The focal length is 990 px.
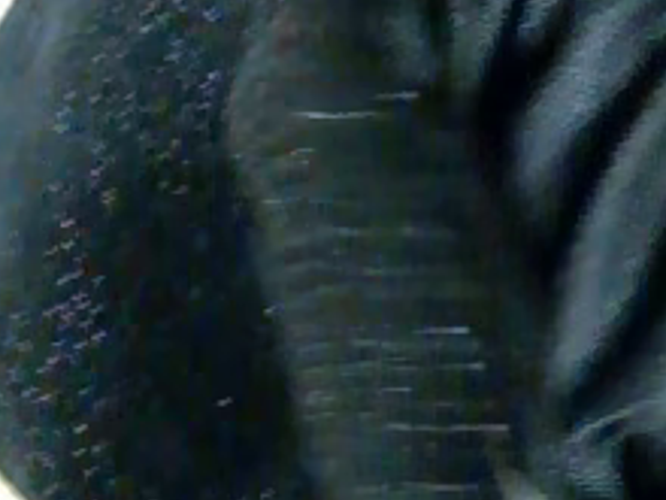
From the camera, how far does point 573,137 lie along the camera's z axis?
16.8 centimetres

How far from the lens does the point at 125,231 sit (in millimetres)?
187

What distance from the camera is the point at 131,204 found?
0.614 feet

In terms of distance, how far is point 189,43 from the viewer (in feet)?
0.613

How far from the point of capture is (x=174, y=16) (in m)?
0.189

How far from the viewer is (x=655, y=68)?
16.7 cm
